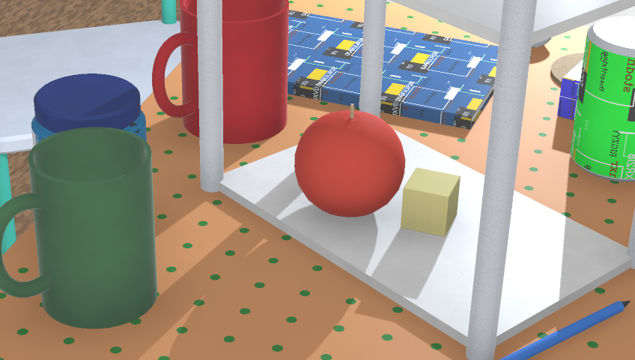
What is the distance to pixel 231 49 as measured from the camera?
96.1 cm

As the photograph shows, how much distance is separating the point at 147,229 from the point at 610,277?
31.3cm

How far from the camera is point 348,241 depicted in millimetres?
864

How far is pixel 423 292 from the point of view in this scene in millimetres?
812

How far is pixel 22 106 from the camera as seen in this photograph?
2.08 metres

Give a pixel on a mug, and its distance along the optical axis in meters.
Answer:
(89, 227), 0.745 meters

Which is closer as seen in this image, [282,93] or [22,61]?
[282,93]

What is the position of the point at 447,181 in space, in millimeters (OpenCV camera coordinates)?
(91, 1, 876)

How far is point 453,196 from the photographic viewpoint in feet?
2.86

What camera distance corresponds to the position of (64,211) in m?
0.74

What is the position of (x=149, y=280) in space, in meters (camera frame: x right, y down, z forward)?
(-0.106, 0.064, 0.791)

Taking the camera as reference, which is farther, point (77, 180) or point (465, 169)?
point (465, 169)

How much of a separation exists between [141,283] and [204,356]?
6.4cm

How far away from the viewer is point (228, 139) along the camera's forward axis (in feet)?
3.28

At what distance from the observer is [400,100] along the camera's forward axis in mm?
1054

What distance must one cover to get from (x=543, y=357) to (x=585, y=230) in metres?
0.15

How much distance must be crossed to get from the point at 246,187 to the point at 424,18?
0.40m

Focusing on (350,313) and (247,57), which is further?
(247,57)
